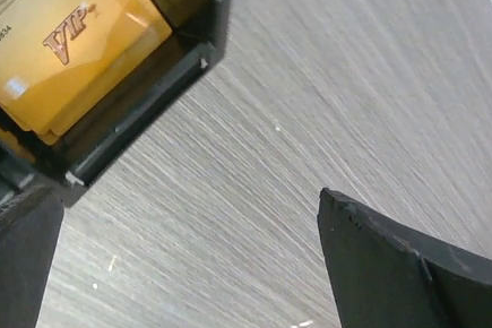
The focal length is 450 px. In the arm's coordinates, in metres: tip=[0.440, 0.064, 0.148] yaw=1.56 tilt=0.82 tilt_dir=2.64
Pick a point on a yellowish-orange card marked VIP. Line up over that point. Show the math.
Yellowish-orange card marked VIP: pixel (36, 60)
Spot straight below the gripper: (113, 152)
Offset right in the image ~ -0.031 m
Offset up in the image ~ 0.045 m
Image right, in the arm's axes = (cos(yaw), sin(yaw)) = (cos(1.56), sin(1.56)) = (0.011, 1.000)
Image up, in the arm's axes = (-sin(yaw), cos(yaw)) = (-1.000, 0.011)
Move = offset right * image right + offset up * image up = -0.031 * (0.011, 1.000) + 0.045 * (-1.000, 0.011) = (-0.045, -0.031) m
Goal = tip + move = (0.440, 0.064) + (-0.045, -0.031) = (0.395, 0.033) m
Length of the move = sqrt((-0.045)**2 + (-0.031)**2) = 0.055 m
Lined up before the move (within 0.02 m)? 0.055 >= 0.02, so no
